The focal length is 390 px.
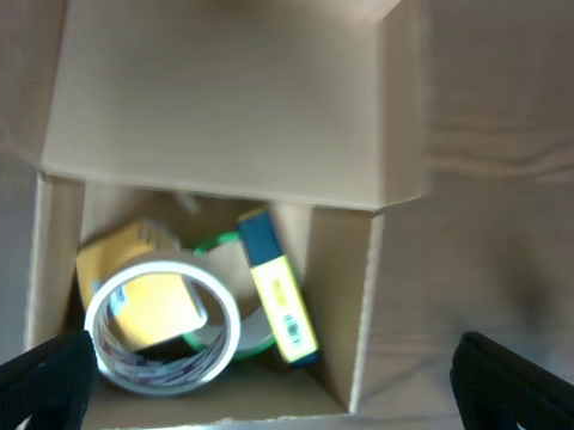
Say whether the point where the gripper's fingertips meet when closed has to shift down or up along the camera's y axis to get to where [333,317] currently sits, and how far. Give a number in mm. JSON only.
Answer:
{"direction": "down", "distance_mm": 39}

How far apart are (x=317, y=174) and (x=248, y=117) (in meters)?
0.052

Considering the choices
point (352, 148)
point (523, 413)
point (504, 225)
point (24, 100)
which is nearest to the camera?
point (523, 413)

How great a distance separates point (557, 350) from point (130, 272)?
1.613 ft

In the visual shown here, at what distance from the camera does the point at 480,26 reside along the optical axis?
1.280 ft

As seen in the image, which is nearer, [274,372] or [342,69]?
[342,69]

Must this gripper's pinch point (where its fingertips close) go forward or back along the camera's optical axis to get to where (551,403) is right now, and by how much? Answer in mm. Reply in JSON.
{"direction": "back", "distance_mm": 31}

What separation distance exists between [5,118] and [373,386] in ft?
1.250

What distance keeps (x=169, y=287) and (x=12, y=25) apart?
216 millimetres

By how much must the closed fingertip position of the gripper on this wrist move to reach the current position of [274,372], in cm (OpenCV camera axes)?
(-0.4, 8.0, 18.5)

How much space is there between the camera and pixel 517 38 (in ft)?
1.338

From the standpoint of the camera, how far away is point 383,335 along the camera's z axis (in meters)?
0.377

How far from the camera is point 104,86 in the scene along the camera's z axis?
0.613ft

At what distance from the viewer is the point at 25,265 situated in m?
0.268

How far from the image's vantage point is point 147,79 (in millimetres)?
195

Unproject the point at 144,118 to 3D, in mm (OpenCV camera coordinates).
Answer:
(-73, -49, 194)

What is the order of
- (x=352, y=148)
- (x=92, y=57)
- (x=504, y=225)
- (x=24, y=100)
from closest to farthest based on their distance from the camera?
(x=92, y=57) < (x=352, y=148) < (x=24, y=100) < (x=504, y=225)

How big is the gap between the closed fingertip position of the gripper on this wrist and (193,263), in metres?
0.120

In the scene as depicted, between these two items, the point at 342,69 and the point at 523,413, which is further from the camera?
the point at 342,69

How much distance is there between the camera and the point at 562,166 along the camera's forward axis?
1.451 feet

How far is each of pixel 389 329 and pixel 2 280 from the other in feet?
1.073

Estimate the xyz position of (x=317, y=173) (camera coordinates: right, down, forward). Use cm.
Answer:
(1.7, -2.4, 22.9)

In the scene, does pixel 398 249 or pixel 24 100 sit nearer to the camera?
pixel 24 100

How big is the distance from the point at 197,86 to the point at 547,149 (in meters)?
0.401

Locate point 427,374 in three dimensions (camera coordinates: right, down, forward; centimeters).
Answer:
(14.2, 16.2, 39.8)

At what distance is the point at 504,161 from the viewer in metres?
0.413

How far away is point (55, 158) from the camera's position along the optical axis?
18.0 centimetres
